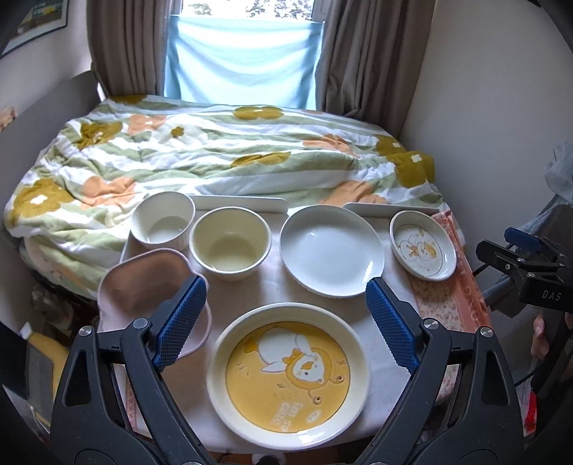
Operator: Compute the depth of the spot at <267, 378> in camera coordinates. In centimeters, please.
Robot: 23.4 cm
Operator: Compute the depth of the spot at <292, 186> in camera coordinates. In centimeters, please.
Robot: 72.6 cm
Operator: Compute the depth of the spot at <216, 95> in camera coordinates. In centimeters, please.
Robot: 123.2 cm
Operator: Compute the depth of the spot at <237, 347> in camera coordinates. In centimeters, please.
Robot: 25.5 cm
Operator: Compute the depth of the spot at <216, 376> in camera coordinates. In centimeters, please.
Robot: 20.9 cm
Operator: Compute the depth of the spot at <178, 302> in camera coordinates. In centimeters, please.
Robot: 8.6 cm
